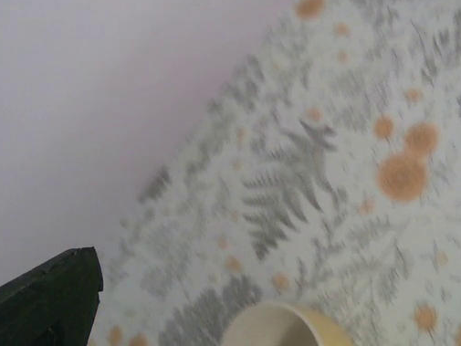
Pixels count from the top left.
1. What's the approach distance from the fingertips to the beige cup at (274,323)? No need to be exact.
about 12cm
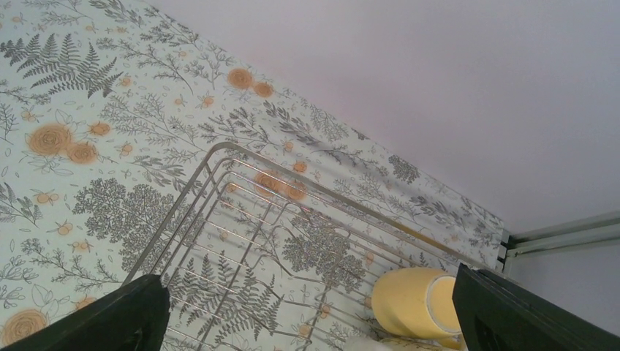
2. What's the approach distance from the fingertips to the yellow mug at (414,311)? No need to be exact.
about 16cm
